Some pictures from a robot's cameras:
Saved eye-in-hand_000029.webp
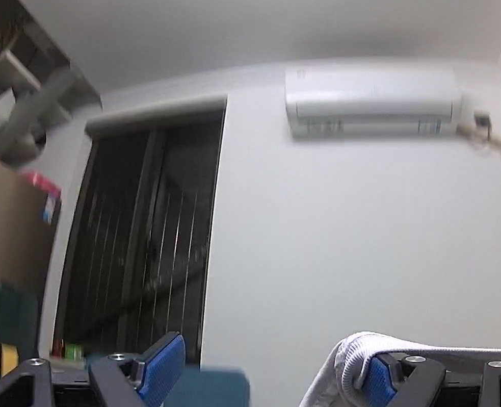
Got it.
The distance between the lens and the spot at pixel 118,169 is 2.19 m.
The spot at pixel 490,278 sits 1.31 m from the camera.
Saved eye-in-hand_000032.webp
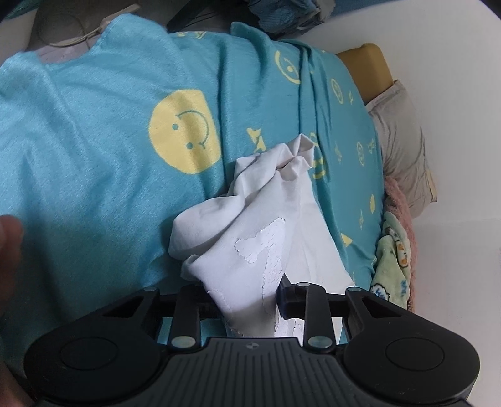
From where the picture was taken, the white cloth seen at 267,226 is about 0.13 m away.
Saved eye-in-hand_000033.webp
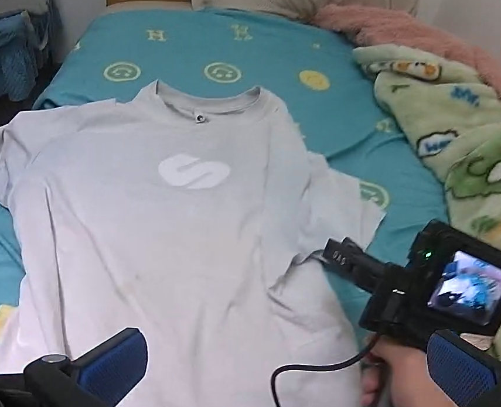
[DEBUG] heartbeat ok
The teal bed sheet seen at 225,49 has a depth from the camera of 0.93 m.
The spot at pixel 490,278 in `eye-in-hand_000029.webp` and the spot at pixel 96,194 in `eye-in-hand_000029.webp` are 2.12 m apart.
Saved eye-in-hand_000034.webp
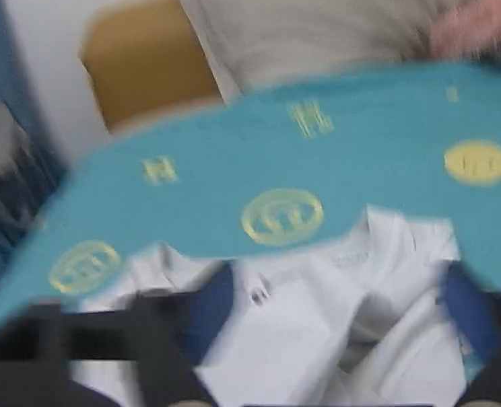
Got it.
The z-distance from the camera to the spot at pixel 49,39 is 1.00 m.
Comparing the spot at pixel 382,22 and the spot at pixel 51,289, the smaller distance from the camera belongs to the spot at pixel 51,289.
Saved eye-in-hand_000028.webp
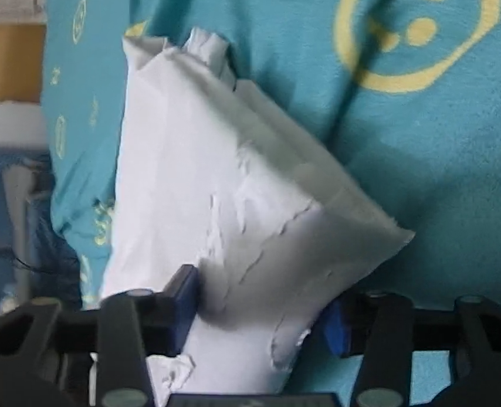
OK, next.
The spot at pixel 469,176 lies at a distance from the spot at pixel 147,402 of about 0.11 m.
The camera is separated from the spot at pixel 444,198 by 0.13 m.
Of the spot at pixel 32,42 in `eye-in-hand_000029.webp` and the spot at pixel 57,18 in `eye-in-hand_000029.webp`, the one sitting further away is the spot at pixel 32,42 in `eye-in-hand_000029.webp`.
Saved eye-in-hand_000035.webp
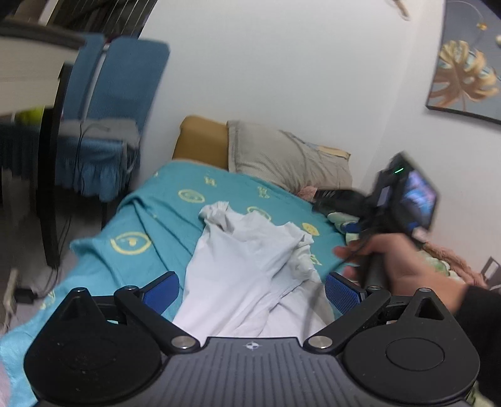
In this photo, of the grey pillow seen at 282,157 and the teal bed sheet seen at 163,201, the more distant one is the grey pillow.
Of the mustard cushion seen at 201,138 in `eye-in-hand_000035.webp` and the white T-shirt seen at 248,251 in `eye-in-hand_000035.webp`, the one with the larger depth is the mustard cushion.
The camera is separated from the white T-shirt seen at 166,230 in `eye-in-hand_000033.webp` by 0.54 m.
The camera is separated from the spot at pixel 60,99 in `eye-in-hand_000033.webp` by 0.72 m.
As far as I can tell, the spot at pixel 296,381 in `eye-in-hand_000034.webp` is 0.24 m from the camera.
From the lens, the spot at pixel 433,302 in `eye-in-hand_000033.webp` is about 0.28 m away.
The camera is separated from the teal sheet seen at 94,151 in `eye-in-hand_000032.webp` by 0.12 m.
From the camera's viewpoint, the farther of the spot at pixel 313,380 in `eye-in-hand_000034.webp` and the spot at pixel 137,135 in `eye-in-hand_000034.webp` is the spot at pixel 137,135 in `eye-in-hand_000034.webp`.
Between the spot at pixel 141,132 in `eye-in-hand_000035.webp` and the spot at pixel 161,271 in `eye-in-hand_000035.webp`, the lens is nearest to the spot at pixel 161,271 in `eye-in-hand_000035.webp`.
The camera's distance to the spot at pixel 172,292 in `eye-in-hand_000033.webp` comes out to 0.48 m.
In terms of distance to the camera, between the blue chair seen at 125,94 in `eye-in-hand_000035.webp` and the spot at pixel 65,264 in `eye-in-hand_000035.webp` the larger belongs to the blue chair seen at 125,94 in `eye-in-hand_000035.webp`.
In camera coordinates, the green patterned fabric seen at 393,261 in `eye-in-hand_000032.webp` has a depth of 0.69 m.
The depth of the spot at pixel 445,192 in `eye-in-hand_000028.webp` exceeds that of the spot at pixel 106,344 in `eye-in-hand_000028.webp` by 0.05 m.
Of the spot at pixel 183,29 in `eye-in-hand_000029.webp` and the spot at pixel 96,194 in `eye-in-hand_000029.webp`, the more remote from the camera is the spot at pixel 96,194 in `eye-in-hand_000029.webp`.
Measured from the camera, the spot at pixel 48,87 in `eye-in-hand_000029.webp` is 2.07 m away.
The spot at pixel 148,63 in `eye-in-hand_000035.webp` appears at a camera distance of 0.90 m.
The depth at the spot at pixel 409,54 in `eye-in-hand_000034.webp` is 0.72 m.
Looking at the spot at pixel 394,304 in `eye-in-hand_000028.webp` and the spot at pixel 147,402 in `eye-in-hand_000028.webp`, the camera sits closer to the spot at pixel 147,402 in `eye-in-hand_000028.webp`.
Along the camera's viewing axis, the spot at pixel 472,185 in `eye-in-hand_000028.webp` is 0.12 m out.
